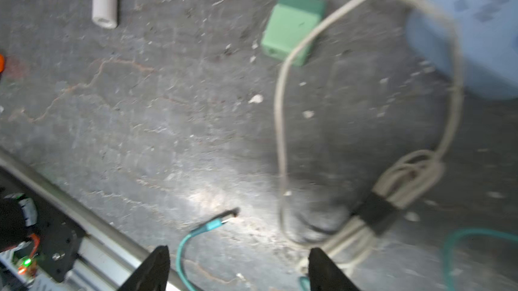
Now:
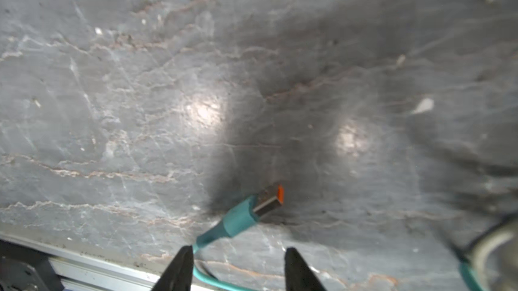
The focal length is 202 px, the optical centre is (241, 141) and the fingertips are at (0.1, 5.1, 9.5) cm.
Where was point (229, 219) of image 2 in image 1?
[208, 229]
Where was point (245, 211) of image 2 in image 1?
[217, 225]
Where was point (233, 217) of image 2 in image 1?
[211, 227]
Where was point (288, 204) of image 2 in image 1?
[236, 226]
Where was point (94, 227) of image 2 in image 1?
[133, 218]
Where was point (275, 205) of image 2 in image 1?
[230, 225]
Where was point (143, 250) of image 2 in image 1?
[152, 242]
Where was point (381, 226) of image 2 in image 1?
[275, 250]
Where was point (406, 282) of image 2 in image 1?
out of view
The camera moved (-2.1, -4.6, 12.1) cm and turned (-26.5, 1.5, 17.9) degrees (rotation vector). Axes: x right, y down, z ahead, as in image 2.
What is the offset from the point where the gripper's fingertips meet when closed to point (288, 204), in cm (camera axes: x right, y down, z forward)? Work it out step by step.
In image 1: (236, 226)
Lens distortion: small, but non-square pixels can throw off triangulation
Depth: about 9.2 cm
Right of the camera: about 2.2 cm
Down from the camera: about 2.7 cm
Offset = (right, down, depth) - fingertips = (2.2, 2.7, 9.2) - (0.1, 5.1, 9.5) = (2.1, -2.4, -0.3) cm
Between the fingers? no
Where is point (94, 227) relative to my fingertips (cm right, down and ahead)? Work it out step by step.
In image 1: (133, 218)
Lens distortion: small
With the camera's turn undone = (133, 218) rotated by (26.5, -1.5, -17.9) degrees = (149, 150)
Shift in y = 150 - 227 = -77 px
Pixels from centre = 150 - 141 = 9 px
Depth = (focal length * move down - pixels from centre * move ahead) / shift = (202 * (-4.6) - 9 * 12.1) / (-77) = (-929.2 - 108.9) / (-77) = -1038.1 / (-77) = 13.5 cm
Right of the camera: about -9.8 cm
Down from the camera: about 5.4 cm
Offset = (right, down, depth) - fingertips = (-9.8, 5.4, 13.5) - (0.1, 5.1, 9.5) = (-9.9, 0.3, 4.0) cm
Between the fingers? no
